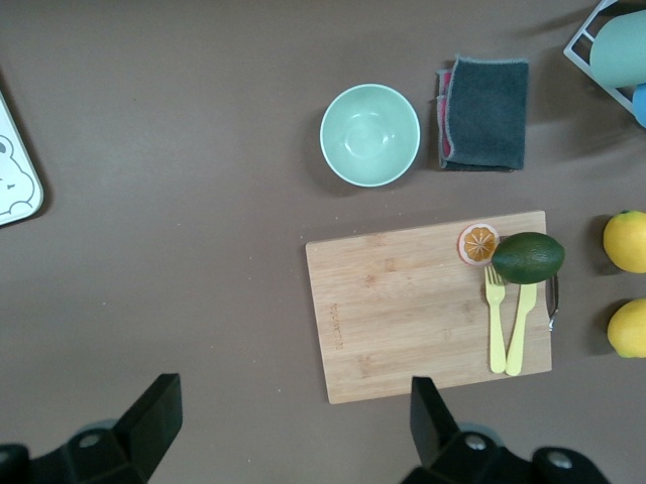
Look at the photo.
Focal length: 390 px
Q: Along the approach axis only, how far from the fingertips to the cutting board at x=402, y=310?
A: approx. 0.372 m
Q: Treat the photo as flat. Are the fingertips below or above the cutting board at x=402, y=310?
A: below
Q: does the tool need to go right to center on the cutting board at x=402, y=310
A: yes
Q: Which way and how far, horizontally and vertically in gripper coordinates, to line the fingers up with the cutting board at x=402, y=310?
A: right 0.121 m, then down 0.076 m
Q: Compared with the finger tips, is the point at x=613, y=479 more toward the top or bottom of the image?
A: bottom
